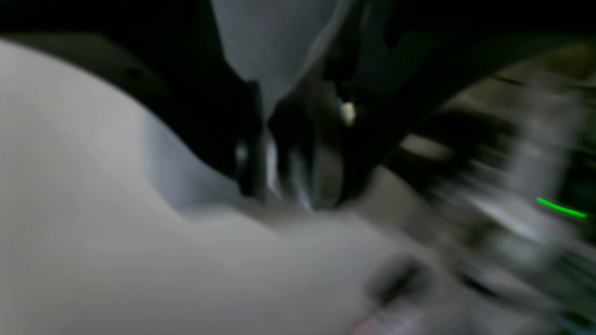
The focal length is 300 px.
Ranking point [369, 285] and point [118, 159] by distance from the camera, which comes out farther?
Point [369, 285].
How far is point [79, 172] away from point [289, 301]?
10.7 inches.
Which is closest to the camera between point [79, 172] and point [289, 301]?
Point [79, 172].
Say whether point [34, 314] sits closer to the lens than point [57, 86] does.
No.
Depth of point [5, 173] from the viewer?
8.4 inches.
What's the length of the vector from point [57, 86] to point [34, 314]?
8.6 inches.
